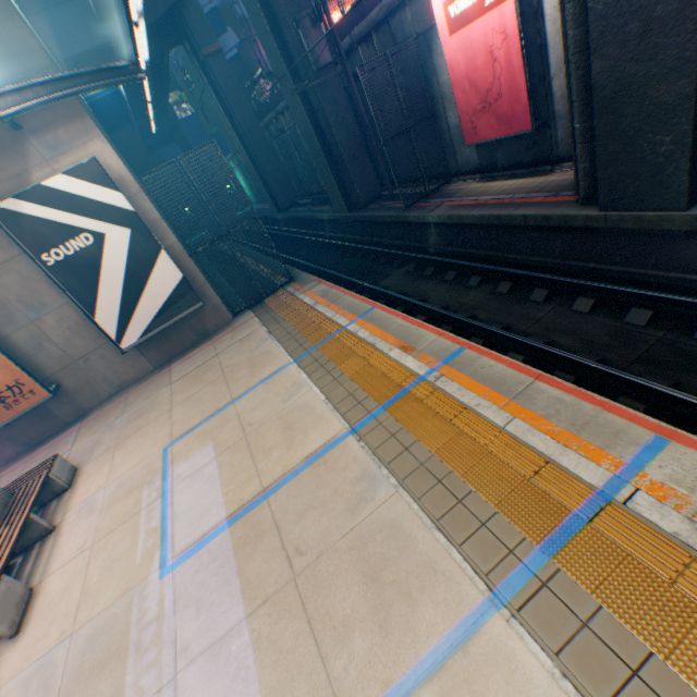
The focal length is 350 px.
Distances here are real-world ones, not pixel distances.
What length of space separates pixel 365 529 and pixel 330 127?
54.4ft

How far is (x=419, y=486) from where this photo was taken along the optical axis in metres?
4.21

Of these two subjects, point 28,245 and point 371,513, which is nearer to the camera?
point 371,513

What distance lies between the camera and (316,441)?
219 inches

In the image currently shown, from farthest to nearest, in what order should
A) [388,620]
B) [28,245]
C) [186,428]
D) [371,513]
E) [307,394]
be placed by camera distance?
[28,245], [186,428], [307,394], [371,513], [388,620]

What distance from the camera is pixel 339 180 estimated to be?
56.4 feet

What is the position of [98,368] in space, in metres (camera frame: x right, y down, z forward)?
(-7.74, 0.62, 10.80)

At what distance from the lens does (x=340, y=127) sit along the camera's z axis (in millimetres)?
15672

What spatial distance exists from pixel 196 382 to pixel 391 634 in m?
7.78

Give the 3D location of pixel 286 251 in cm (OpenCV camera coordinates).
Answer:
(-405, -642, 2294)

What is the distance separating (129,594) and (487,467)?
16.6 ft

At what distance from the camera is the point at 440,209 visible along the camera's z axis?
12.2 metres

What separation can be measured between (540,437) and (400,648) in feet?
8.50

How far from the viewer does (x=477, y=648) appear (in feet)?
9.29

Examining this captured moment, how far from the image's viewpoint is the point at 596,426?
3889 millimetres

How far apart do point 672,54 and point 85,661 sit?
11.6 meters

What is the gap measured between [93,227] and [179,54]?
38.1m

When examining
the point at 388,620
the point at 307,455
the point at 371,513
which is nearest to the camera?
the point at 388,620

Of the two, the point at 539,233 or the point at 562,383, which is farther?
the point at 539,233

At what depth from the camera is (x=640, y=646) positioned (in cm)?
250

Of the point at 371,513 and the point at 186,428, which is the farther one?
the point at 186,428

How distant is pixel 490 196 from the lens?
11062mm

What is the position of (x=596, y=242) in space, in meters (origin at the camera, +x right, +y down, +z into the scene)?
(5.55, -2.38, 7.80)
